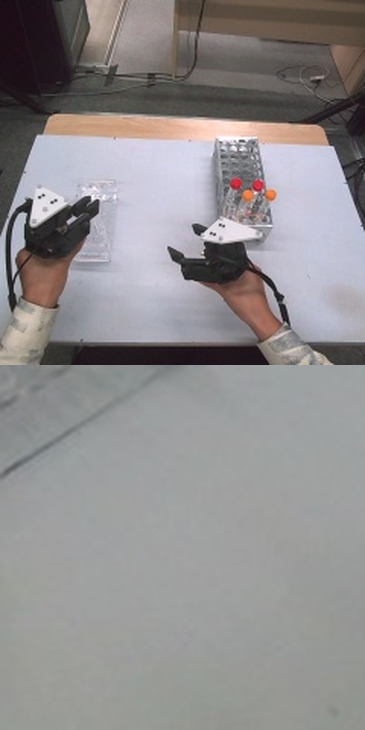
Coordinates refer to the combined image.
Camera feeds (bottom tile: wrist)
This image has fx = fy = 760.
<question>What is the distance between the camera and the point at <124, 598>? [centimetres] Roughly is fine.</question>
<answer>Close to 23 centimetres.</answer>
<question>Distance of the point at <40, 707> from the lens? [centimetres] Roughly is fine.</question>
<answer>It's about 20 centimetres away.</answer>
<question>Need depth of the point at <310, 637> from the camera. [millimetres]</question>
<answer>About 219 millimetres from the camera.</answer>
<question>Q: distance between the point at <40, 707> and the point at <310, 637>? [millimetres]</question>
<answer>Roughly 79 millimetres in a straight line.</answer>
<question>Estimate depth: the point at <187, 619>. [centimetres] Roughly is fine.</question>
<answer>It's about 22 centimetres away.</answer>
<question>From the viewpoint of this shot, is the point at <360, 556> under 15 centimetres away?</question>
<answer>no</answer>
